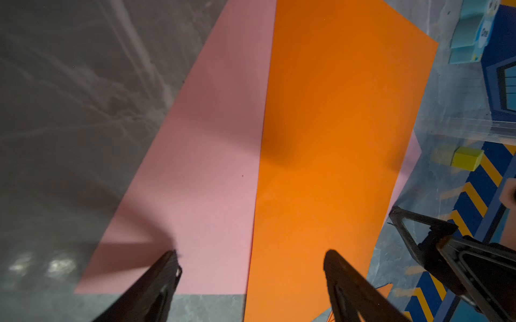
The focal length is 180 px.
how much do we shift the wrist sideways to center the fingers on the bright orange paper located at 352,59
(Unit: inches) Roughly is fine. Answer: 3 to the right
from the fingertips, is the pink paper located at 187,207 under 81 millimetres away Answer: yep
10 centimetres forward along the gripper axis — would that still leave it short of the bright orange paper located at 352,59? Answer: nope
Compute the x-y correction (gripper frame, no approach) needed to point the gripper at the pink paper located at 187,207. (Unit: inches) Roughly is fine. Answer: 1 to the left, 1 up
